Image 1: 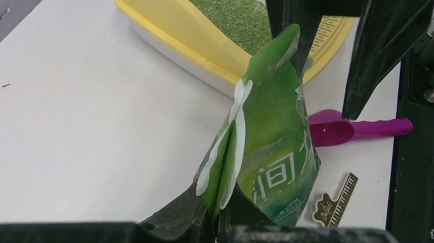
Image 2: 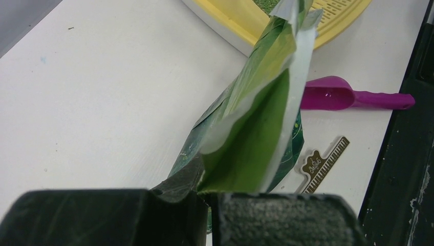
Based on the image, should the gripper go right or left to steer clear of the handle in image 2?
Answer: left
